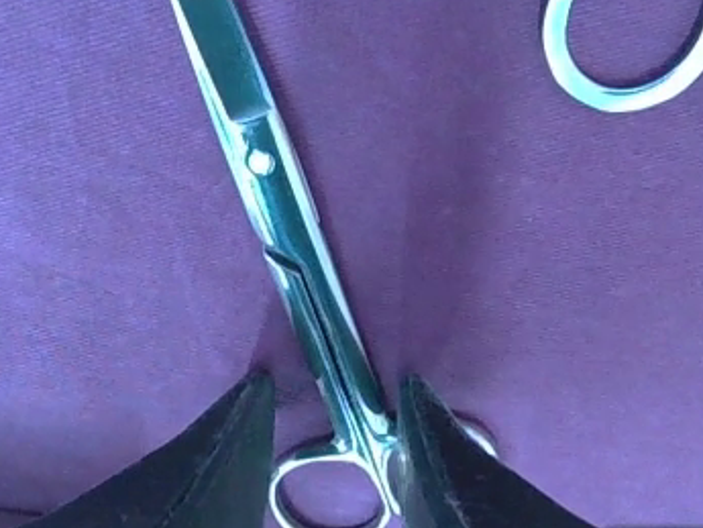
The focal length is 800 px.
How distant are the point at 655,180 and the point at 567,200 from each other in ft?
0.047

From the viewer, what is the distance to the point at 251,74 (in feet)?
0.381

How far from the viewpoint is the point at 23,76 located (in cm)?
11.8

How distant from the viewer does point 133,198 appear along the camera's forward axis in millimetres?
128

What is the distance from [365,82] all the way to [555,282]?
1.93 inches

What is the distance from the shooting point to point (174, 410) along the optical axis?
0.151 metres

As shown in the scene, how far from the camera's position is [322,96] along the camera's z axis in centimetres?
12.0

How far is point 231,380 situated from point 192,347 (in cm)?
1.0

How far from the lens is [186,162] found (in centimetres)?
12.5

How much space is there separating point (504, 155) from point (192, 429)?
6.3 centimetres

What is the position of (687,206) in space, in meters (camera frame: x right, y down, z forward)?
(0.056, -0.010, 0.131)

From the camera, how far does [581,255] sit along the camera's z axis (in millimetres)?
136

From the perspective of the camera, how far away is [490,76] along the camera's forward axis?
0.119 metres

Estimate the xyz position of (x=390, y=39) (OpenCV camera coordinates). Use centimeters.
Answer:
(0.6, -3.2, 11.6)

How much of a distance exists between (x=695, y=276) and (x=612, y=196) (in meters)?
0.024

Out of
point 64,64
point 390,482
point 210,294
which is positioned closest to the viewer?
point 64,64

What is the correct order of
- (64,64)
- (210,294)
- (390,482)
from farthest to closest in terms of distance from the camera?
(390,482), (210,294), (64,64)

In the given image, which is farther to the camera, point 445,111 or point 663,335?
point 663,335

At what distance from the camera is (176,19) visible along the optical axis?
0.114m

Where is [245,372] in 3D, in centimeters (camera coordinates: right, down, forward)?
(-2.0, 2.0, 14.7)

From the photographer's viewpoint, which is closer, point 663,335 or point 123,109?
point 123,109

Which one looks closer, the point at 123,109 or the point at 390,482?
the point at 123,109

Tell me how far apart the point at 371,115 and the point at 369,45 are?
11 mm
